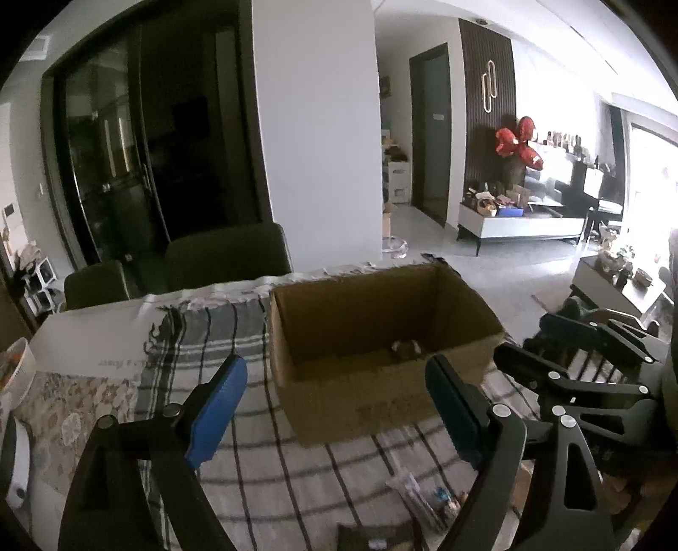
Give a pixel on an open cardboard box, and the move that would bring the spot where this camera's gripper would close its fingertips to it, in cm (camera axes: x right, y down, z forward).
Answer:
(382,394), offset (4.3, 6.3, 9.3)

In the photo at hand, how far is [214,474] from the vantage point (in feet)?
0.79

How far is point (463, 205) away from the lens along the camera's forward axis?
2.14 meters

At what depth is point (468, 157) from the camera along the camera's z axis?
1.96 metres

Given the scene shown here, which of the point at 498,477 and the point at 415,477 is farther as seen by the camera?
the point at 415,477

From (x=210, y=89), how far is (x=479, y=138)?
87.05 inches

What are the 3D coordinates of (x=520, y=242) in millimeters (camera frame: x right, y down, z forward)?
(2070, -516, 2359)

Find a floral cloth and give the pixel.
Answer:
(72, 407)

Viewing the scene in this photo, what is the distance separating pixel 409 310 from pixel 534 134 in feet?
9.37

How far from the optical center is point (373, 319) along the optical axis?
1.187 feet

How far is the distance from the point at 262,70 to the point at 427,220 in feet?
8.11

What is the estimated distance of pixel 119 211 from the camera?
1160mm

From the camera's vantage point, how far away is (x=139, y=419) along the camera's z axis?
11.57 inches

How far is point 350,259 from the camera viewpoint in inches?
59.97

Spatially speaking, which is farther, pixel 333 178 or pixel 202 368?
pixel 333 178

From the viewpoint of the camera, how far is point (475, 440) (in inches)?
2.56

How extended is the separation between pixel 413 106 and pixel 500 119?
1.27 m

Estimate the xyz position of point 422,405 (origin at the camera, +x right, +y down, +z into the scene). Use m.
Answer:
(0.098, 0.132, 0.262)

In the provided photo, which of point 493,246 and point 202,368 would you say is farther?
point 493,246
